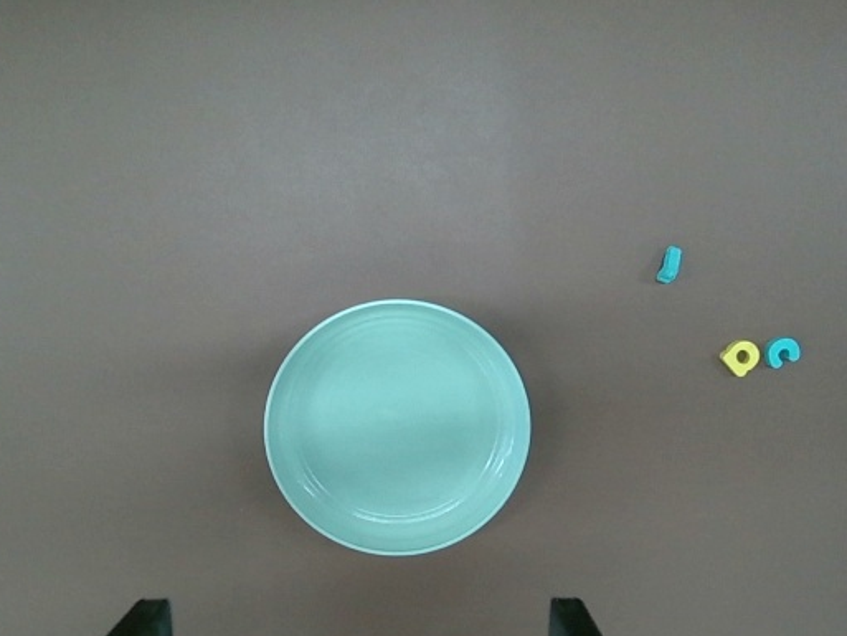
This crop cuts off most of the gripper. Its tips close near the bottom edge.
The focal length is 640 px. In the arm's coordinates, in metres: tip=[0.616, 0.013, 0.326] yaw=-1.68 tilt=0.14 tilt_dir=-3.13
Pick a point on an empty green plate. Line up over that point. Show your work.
Empty green plate: at (398, 427)
Spot straight below the gripper: (381, 356)
Gap right in the picture ≈ 0.011 m
Gap up in the picture ≈ -0.055 m
Picture right, in the arm's axes = (cos(yaw), sin(yaw)) = (cos(-1.68), sin(-1.68)) = (-0.109, -0.994)
Picture up, in the arm's axes = (-sin(yaw), cos(yaw)) = (0.994, -0.109)
Move = gap right × picture right + gap up × picture up = 0.011 × (-0.109, -0.994) + (-0.055) × (0.994, -0.109) = (-0.056, -0.005) m
New position = tip + move = (0.616, 0.013) + (-0.056, -0.005) = (0.560, 0.008) m
Distance to move = √((-0.056)² + (-0.005)²) = 0.056 m
Already lined up (within 0.02 m)? 0.056 ≥ 0.02, so no
